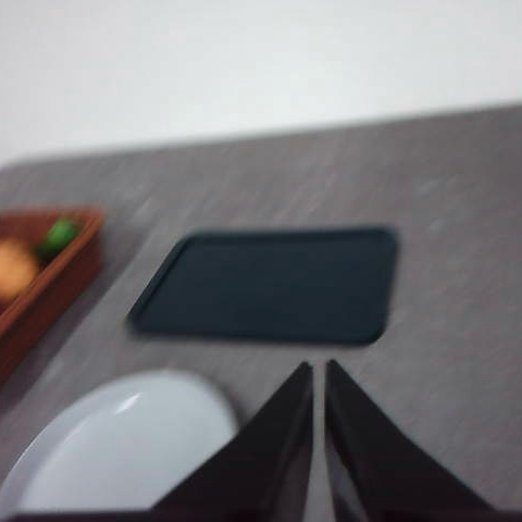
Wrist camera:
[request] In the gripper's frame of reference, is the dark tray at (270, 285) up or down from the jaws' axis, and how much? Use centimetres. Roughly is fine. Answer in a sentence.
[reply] The gripper's vertical error to the dark tray at (270, 285), expressed in its own frame, is 13 centimetres down.
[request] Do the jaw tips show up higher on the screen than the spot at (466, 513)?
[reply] Yes.
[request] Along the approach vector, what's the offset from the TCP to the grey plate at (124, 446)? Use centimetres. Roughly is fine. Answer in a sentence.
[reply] In the gripper's forward direction, the gap from the tips to the grey plate at (124, 446) measures 21 centimetres.
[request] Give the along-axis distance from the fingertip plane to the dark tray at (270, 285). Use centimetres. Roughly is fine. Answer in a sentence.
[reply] The dark tray at (270, 285) lies ahead of the gripper tips, along the gripper axis, by 35 centimetres.
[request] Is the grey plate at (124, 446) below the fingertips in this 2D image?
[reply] Yes.
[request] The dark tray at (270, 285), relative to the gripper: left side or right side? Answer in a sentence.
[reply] To line up with the dark tray at (270, 285), the gripper must shift left.
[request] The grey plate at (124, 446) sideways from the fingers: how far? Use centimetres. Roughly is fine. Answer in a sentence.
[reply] Compared with the fingertips, the grey plate at (124, 446) sits off to the side by 15 centimetres left.
